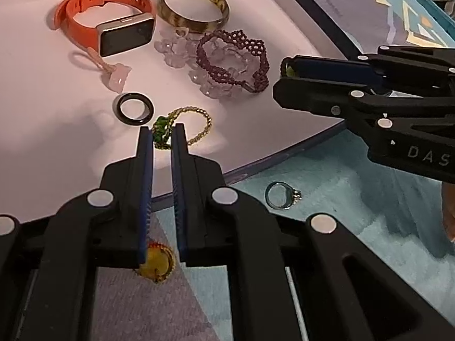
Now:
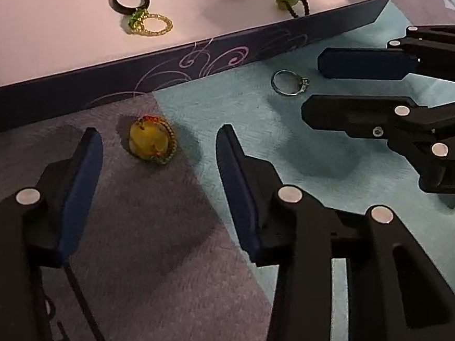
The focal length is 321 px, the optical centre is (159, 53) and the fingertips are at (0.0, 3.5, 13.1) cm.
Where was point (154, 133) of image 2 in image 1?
[157, 257]
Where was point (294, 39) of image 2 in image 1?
[292, 154]
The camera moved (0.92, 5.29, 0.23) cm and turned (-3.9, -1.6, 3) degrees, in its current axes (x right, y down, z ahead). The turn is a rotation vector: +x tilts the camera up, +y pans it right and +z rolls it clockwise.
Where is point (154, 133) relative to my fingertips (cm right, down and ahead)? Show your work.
Match in image 1: (157, 257)
Lens distortion: too large to triangulate
Depth by eye: about 13.2 cm
Right of the camera = (x - centre x) * depth / focal length = (154 - 159) * 13.2 / 321 = -0.2 cm
Down from the camera = (y - centre y) * depth / focal length = (133 - 53) * 13.2 / 321 = 3.3 cm
Offset = (right, down, depth) - fingertips = (-0.2, 3.3, 13.2) - (0.0, 3.5, 13.1) = (-0.2, -0.2, 0.1) cm
Between the fingers? yes
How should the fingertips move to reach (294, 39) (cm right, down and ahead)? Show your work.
Match in image 1: (292, 154)
Lens distortion: too large to triangulate
Depth by eye: about 17.3 cm
Right of the camera: about 7.8 cm
Down from the camera: about -0.8 cm
Offset = (right, down, depth) - fingertips = (7.8, -0.8, 17.3) - (0.0, 3.5, 13.1) = (7.8, -4.3, 4.2) cm
Between the fingers? no
